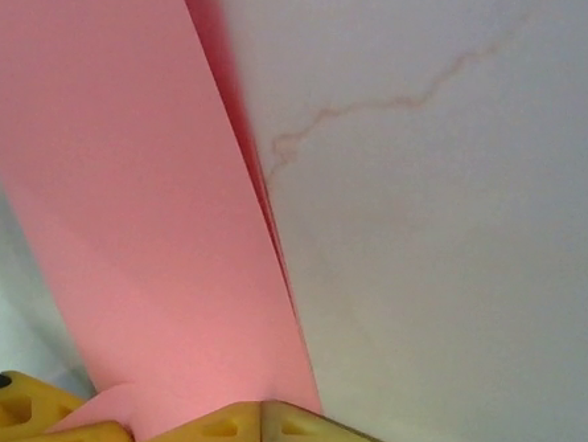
Question: Is pixel (41,204) at less than 30 cm from the camera? Return a boolean.
Answer: True

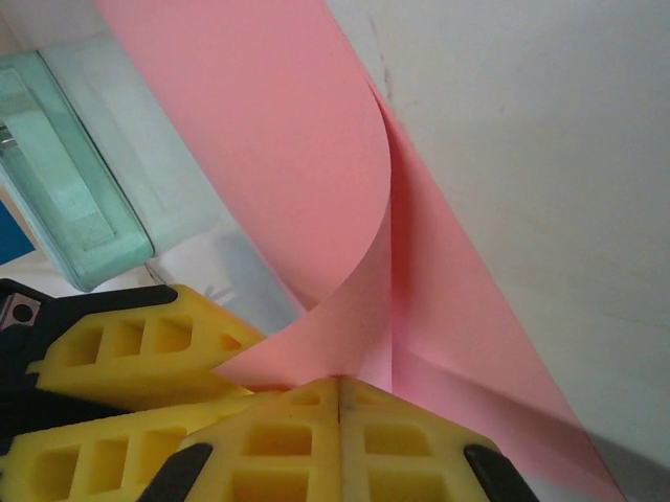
Question: Is pixel (98,322) at less than 6.7 cm from the camera? Return a boolean.
Answer: False

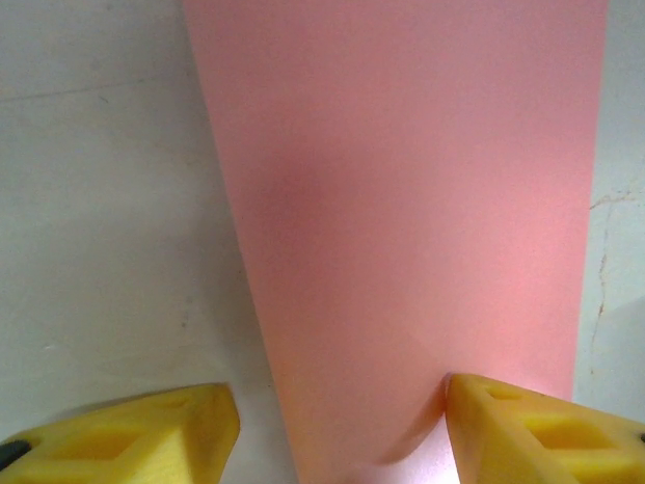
Question: Is pixel (114,99) at less than 10 cm from the camera? Return a boolean.
Answer: True

